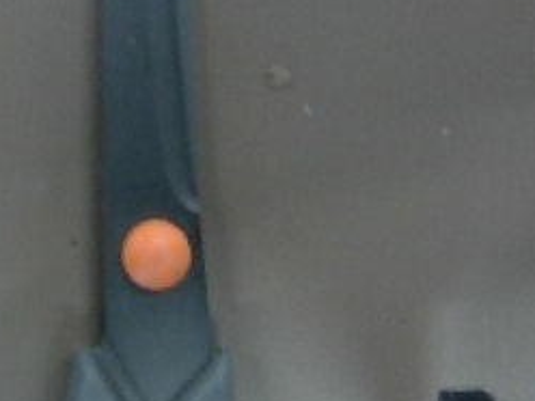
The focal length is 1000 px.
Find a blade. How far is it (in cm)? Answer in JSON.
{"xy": [158, 333], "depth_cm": 14.9}
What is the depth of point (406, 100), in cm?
15.5
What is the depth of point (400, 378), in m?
0.159
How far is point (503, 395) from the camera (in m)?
0.160
